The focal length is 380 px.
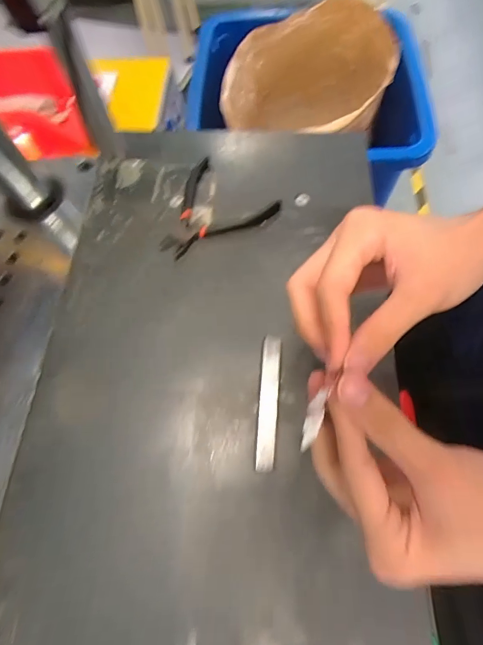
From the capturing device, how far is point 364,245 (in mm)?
209

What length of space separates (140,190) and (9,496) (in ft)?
0.947

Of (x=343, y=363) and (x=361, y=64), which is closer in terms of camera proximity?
(x=343, y=363)

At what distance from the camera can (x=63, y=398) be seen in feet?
1.080

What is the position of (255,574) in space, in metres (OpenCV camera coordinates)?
(0.010, 0.169, 0.282)

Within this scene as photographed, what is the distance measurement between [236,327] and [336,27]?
803mm

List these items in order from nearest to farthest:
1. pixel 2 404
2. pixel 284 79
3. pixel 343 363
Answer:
pixel 343 363
pixel 2 404
pixel 284 79

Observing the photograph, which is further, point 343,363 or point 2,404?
point 2,404

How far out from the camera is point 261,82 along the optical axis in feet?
2.584

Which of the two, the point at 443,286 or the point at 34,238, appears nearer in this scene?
the point at 443,286

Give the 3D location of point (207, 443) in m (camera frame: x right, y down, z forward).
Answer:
(-0.026, 0.092, 0.316)

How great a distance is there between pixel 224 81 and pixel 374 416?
2.485ft

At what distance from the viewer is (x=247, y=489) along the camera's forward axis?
0.300 metres

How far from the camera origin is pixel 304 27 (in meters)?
0.742

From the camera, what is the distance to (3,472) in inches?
12.20

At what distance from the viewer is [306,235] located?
0.372 m

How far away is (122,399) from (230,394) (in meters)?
0.090

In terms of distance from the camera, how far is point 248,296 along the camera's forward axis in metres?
0.343

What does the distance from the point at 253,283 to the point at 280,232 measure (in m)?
0.065

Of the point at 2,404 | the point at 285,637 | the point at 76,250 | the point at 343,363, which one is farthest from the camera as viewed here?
the point at 76,250

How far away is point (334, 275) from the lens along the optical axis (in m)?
0.209

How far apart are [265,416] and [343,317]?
0.132 m

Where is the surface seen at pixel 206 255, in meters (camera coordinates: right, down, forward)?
(-0.033, -0.066, 0.364)
